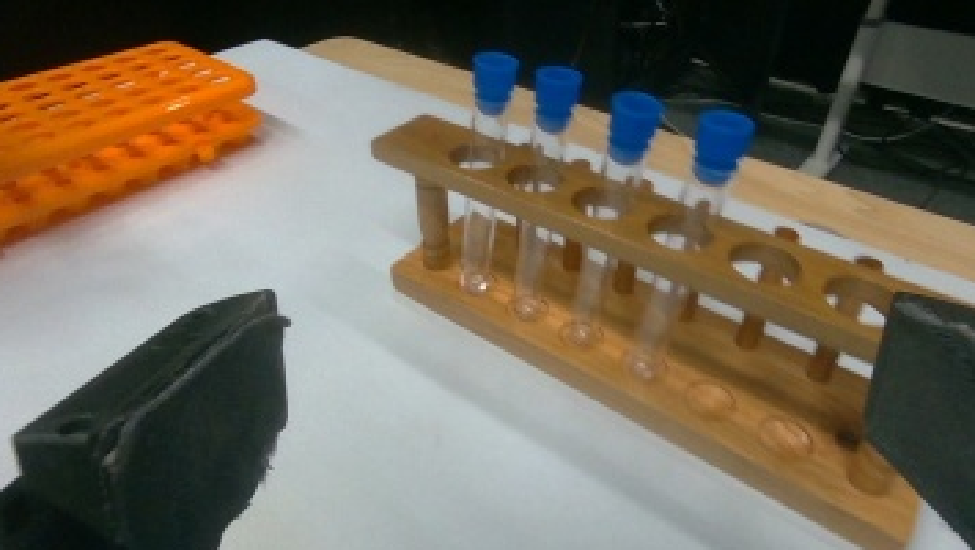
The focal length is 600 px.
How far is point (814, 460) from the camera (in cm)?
21.7
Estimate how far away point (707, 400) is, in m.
0.24
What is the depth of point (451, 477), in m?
0.23
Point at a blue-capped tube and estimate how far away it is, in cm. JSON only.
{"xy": [726, 130], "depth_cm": 17.7}
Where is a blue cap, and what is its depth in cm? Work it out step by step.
Position in the image: (556, 81)
Edge pixels: (558, 67), (558, 130)
Apparent size = 130 - 67 = 63 px
Actual size ≈ 2.3 cm
Depth = focal length × actual size / apparent size = 600 × 2.3 / 63 = 21.9 cm
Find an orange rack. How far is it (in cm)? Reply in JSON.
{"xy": [53, 138], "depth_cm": 34.0}
